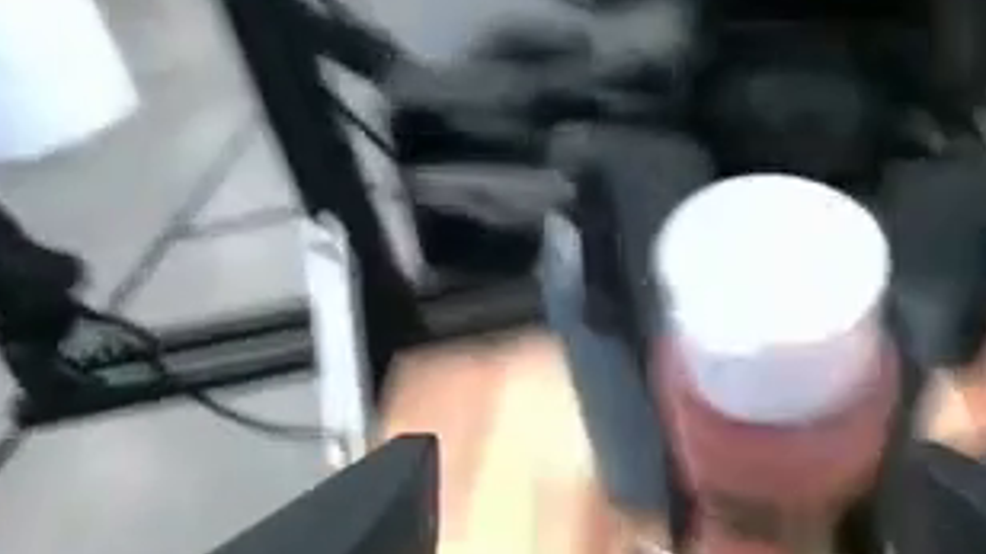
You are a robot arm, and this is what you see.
gripper aperture needed for the white cap located at 773,248?
Approximately 2.7 cm.

